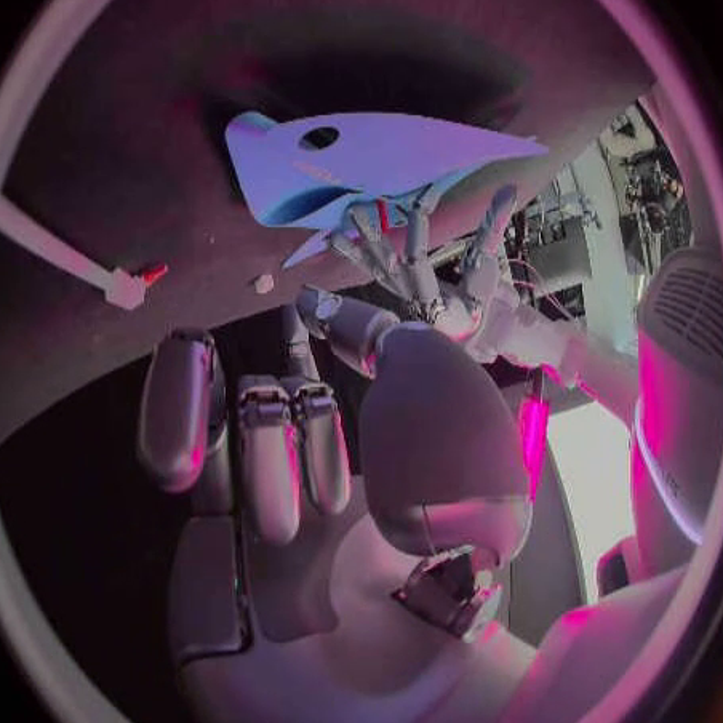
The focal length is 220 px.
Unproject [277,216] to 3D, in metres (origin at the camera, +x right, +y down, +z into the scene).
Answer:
(-0.055, -0.077, 0.124)

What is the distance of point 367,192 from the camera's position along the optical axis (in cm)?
15.6

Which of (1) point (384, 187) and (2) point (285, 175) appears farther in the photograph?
(1) point (384, 187)

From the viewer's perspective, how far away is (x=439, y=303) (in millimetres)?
220

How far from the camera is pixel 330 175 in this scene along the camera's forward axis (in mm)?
113

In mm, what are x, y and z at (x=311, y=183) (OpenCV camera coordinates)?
(-30, -87, 112)

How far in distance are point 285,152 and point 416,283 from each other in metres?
0.16

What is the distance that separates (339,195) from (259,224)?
61 mm

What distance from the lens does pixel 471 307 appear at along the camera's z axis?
242mm

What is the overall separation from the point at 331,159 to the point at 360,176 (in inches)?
1.44

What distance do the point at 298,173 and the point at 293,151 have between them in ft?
0.06

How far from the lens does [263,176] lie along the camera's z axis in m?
0.09

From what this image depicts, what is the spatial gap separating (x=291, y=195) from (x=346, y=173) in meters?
0.04

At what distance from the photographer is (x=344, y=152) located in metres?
0.10

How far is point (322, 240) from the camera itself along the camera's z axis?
0.22 meters

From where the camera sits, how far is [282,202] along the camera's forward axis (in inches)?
4.55

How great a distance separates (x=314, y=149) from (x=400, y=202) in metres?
0.13

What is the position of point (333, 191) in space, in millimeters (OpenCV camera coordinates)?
(-19, -96, 133)

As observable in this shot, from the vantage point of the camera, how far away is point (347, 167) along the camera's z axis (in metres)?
0.11

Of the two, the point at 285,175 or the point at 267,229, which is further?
the point at 267,229

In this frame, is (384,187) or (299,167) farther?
(384,187)
